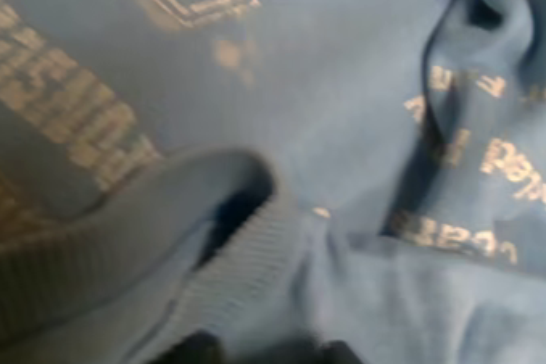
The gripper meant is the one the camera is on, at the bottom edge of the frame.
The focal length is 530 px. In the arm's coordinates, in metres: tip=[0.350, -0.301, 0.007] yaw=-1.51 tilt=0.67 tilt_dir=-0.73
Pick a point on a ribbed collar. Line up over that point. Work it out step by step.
Ribbed collar: at (224, 234)
Going straight down, the gripper lands at: (242, 345)
Gap right in the image ≈ -0.004 m
Gap up in the image ≈ 0.022 m
Image right, in the arm's axes = (cos(yaw), sin(yaw)) = (cos(-1.51), sin(-1.51)) = (0.061, -0.998)
Image up, in the arm's axes = (-sin(yaw), cos(yaw)) = (0.998, 0.061)
Move = gap right × image right + gap up × image up = -0.004 × (0.061, -0.998) + 0.022 × (0.998, 0.061) = (0.022, 0.005) m
Target = tip + move = (0.350, -0.301) + (0.022, 0.005) = (0.372, -0.296) m
Length of the move = √(0.022² + 0.005²) = 0.023 m
Already lined up (within 0.02 m)? 0.023 ≥ 0.02, so no
